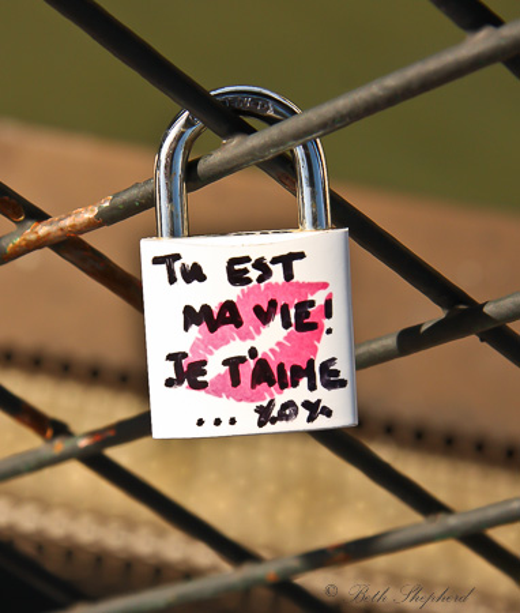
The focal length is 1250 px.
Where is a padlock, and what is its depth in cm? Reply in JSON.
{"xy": [245, 304], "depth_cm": 25.6}
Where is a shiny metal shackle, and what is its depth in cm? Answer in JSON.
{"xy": [195, 128], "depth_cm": 25.9}
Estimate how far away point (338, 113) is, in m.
0.23
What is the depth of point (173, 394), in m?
0.26
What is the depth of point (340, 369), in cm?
25.8
